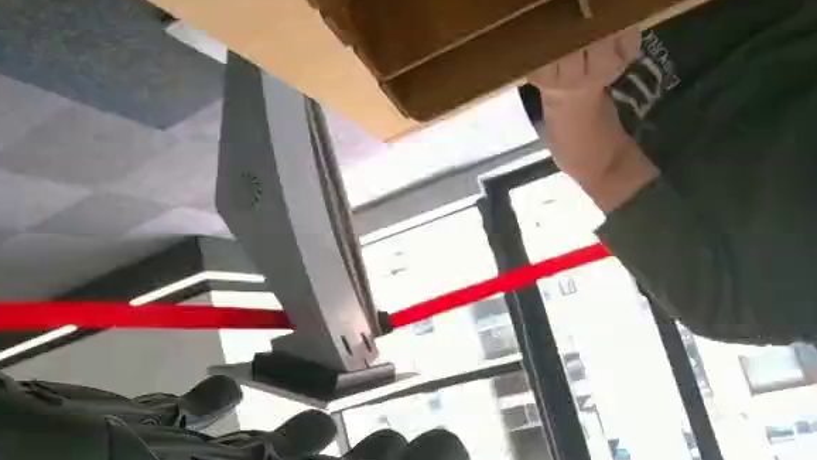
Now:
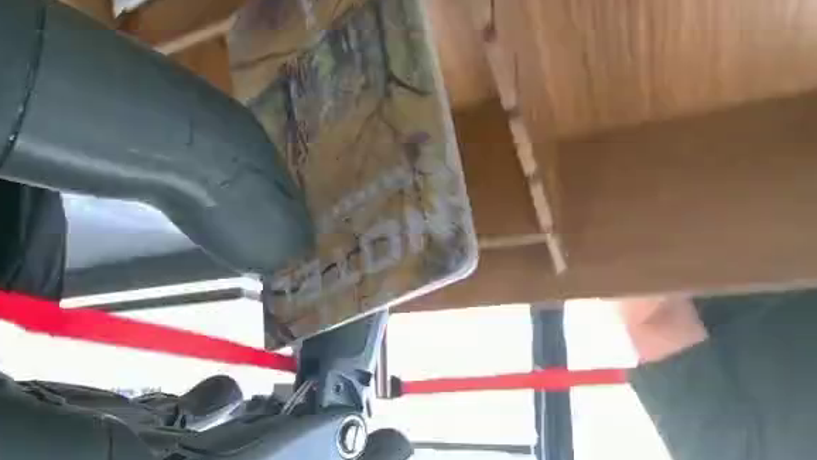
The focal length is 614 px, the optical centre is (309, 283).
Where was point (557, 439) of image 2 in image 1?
[541, 349]
